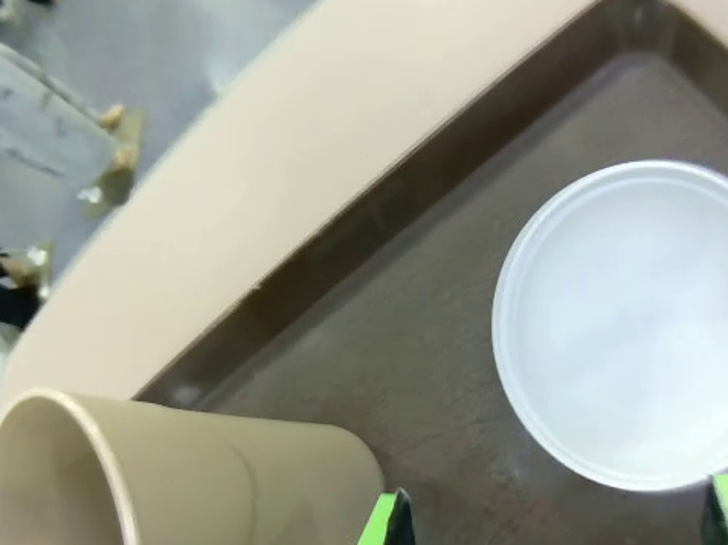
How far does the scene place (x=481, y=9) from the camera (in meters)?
0.28

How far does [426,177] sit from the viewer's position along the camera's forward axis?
0.27 m

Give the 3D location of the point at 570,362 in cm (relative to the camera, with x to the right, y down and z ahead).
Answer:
(7.3, 3.2, 18.5)

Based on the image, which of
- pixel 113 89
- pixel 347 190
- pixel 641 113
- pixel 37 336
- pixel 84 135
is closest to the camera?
pixel 641 113

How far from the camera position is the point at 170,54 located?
5.552 ft

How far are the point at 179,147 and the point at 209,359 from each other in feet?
0.49

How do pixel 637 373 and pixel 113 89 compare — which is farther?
pixel 113 89

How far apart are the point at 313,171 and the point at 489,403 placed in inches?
6.10

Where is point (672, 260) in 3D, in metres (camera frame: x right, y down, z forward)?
(0.109, -0.005, 0.174)

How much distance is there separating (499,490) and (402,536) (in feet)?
0.40

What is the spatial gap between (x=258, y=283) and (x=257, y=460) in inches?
5.11

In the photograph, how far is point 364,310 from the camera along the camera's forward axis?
10.51 inches

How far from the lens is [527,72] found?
0.26 m

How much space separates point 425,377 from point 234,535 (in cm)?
13.0

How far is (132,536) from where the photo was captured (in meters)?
0.11

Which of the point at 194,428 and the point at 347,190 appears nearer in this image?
the point at 194,428

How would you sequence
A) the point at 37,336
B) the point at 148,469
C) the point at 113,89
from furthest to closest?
the point at 113,89
the point at 37,336
the point at 148,469

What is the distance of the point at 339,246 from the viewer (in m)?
0.28

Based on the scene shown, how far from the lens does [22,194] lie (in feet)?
6.37

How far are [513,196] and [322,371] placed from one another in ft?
0.41

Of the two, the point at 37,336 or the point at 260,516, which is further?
the point at 37,336

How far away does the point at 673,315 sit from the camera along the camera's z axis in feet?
0.57

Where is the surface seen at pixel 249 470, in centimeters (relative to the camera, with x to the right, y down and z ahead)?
(-3.4, 6.0, 15.7)
